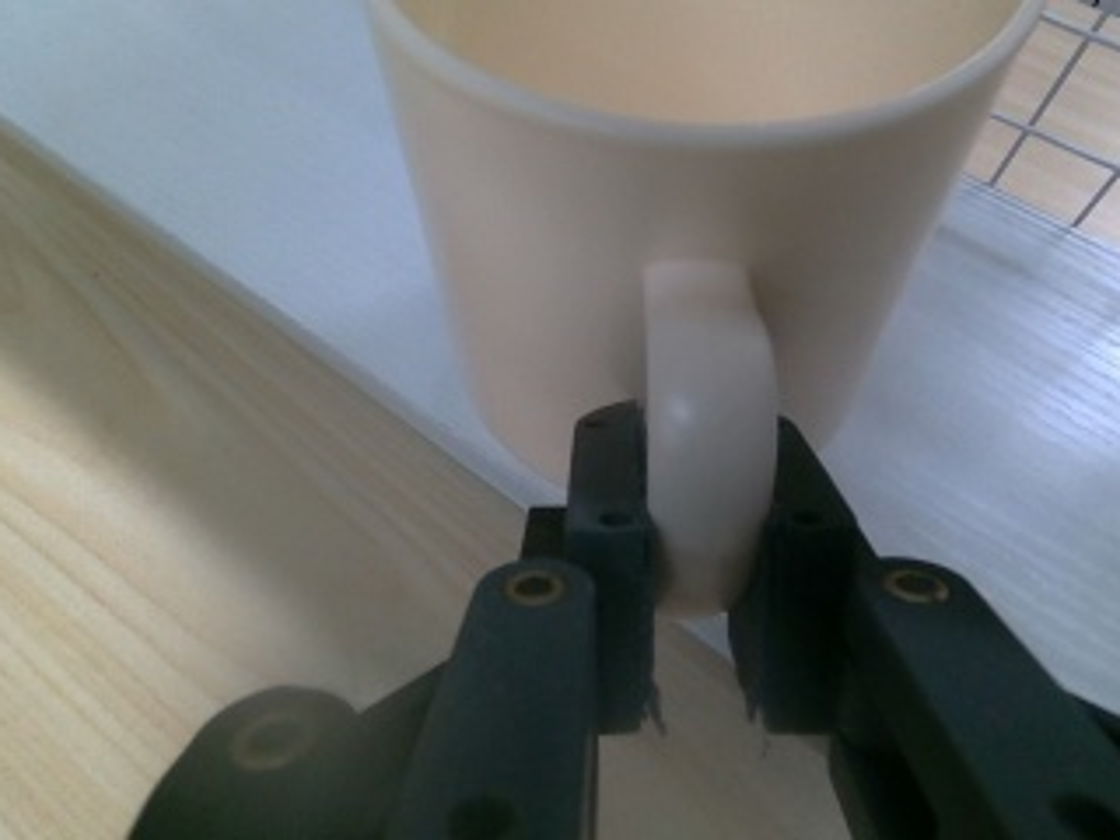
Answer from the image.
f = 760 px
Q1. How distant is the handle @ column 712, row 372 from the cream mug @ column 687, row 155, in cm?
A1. Around 2 cm.

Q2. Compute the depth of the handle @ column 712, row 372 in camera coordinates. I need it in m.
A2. Around 0.07 m.

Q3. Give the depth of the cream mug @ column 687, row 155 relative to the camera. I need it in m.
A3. Around 0.07 m.

